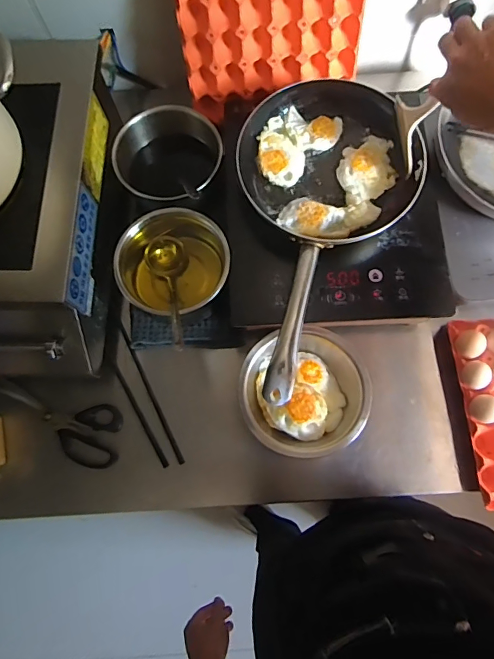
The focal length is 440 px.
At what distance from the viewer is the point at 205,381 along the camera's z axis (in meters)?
0.84

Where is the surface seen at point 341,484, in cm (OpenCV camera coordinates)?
(15.1, 24.6, 69.2)

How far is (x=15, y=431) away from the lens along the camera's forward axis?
2.264 ft

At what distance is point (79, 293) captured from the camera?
2.006ft

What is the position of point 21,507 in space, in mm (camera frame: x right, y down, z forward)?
(-333, 263, 642)

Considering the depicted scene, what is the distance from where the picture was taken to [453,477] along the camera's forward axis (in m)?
0.69

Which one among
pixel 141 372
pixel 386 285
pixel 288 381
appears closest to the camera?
pixel 288 381

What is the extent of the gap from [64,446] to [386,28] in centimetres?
93.9

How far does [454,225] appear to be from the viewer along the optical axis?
27.48 inches

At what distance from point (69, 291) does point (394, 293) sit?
467 millimetres

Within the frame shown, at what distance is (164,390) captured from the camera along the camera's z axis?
0.75m

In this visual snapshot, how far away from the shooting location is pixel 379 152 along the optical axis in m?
0.71

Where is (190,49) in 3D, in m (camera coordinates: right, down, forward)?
(-0.095, -0.468, 0.726)

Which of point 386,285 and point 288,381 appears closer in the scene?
point 288,381

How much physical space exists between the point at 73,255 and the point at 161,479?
1.184ft

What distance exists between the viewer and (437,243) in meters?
0.68

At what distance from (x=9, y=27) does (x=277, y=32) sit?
1.638 feet

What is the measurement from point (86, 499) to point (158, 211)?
45.8 centimetres

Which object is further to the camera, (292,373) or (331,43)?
(331,43)

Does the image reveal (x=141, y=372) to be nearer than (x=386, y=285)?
No

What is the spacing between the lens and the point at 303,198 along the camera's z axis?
2.253 feet

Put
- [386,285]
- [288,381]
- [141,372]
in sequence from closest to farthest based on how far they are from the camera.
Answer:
[288,381] → [386,285] → [141,372]

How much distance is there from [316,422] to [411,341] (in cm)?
22.4
